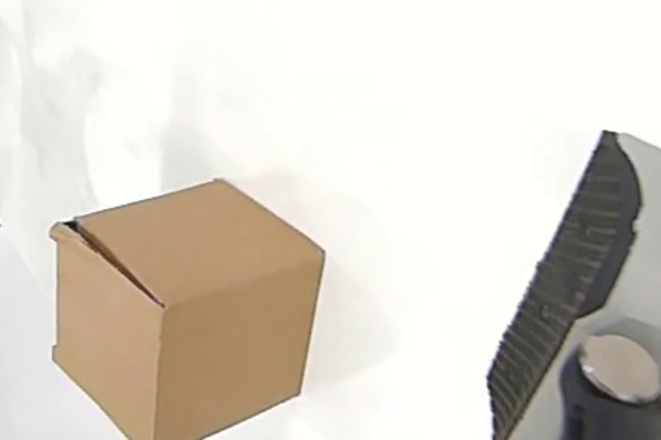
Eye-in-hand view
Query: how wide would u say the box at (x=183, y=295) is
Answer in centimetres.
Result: 12.8 centimetres
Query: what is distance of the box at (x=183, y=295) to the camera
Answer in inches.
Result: 10.7 inches
